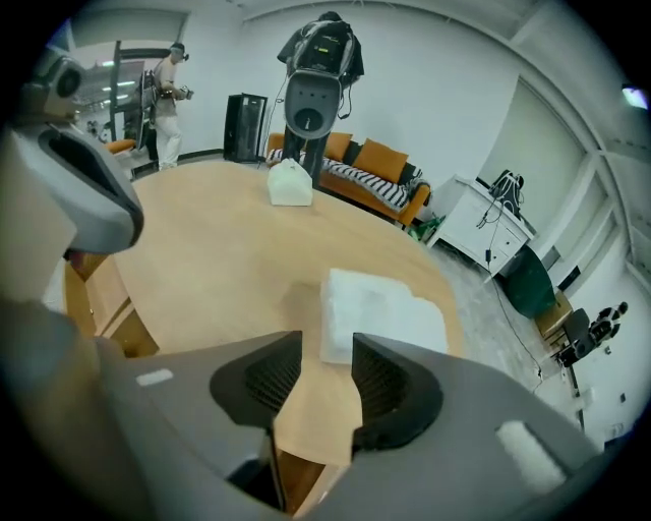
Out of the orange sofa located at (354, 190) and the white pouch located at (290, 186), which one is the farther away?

the orange sofa

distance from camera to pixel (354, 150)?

1.563 m

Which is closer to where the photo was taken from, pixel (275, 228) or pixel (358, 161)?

pixel (275, 228)

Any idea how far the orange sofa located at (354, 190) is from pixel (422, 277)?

1.209 m

